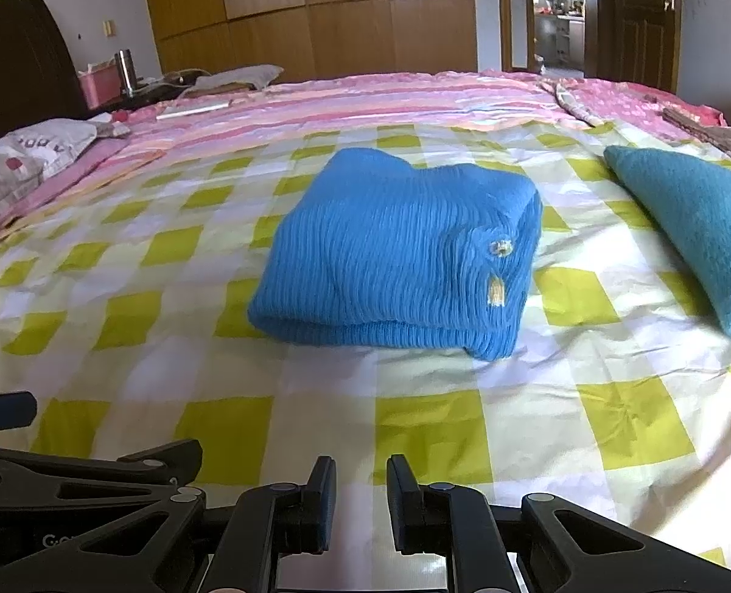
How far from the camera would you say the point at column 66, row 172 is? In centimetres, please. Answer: It's 76.4 cm away.
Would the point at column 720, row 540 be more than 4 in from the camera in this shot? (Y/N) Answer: Y
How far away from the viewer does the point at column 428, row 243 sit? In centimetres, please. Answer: Estimated at 27.2 cm.
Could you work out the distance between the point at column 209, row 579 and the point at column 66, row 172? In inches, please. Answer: ~38.2 in
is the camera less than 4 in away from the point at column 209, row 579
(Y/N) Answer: Y
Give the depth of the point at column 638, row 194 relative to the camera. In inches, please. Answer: I'd say 15.0 in.
